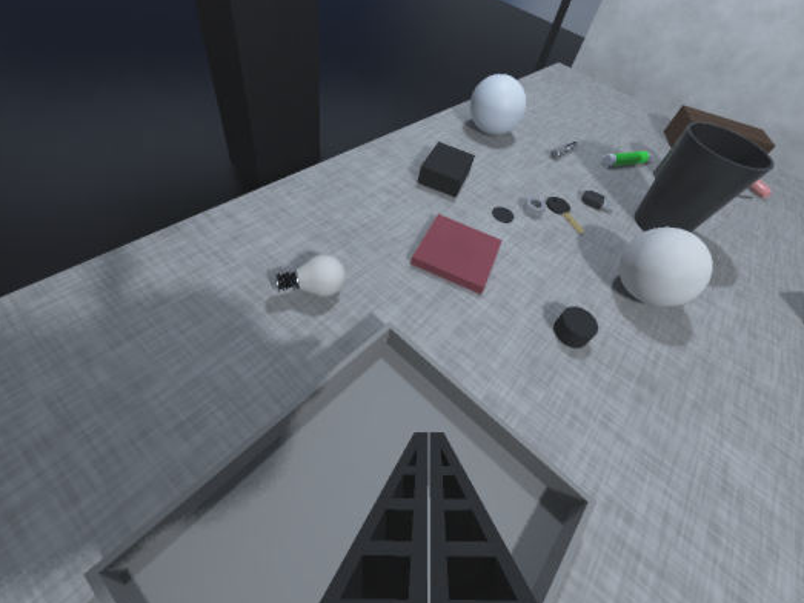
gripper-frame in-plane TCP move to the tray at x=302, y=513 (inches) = 2 left, 3 down
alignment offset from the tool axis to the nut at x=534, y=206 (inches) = 4 right, 3 up
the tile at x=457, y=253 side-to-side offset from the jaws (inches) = 1 right
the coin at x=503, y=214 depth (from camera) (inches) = 15
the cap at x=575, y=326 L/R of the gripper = right
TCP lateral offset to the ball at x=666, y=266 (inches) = 7 right
